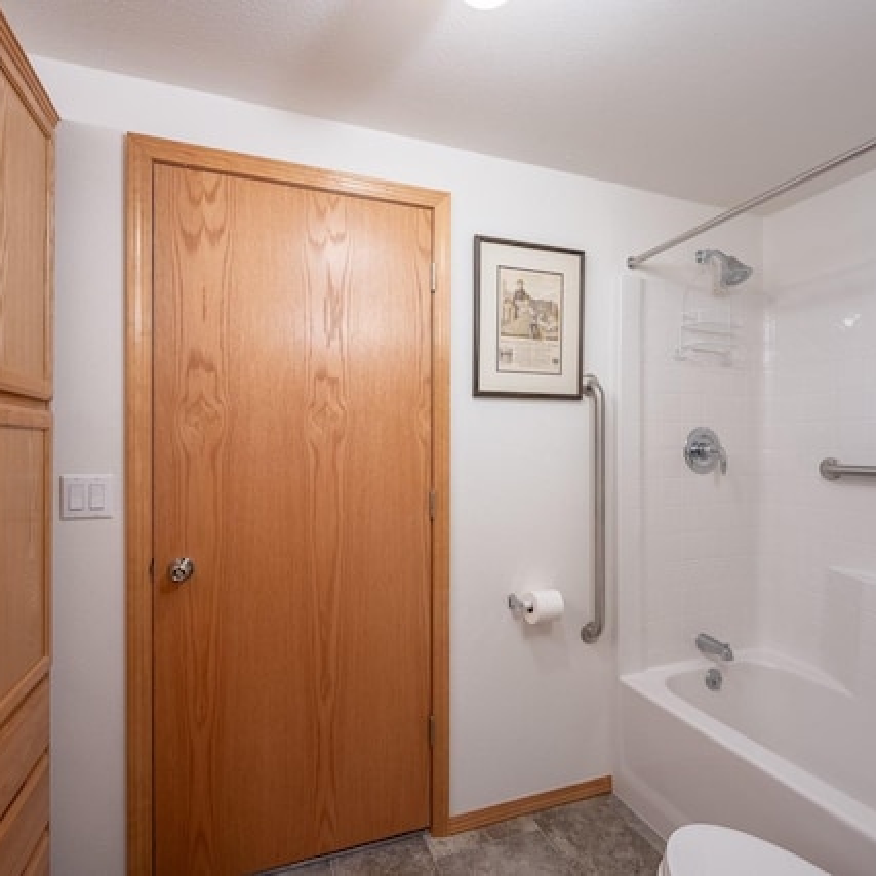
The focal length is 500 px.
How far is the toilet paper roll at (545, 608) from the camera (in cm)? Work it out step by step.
Edge pixels: (523, 606), (564, 606)
Real size ≈ 14.0 cm
Size in the image = 564 - 523 = 41 px
Distance from the camera = focal length × real size / size in the image = 500 × 14.0 / 41 = 170.7 cm
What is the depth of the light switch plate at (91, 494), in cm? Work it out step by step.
Edge pixels: (59, 496), (116, 496)
Real size ≈ 15.1 cm
Size in the image = 116 - 59 = 57 px
Distance from the camera = focal length × real size / size in the image = 500 × 15.1 / 57 = 132.5 cm
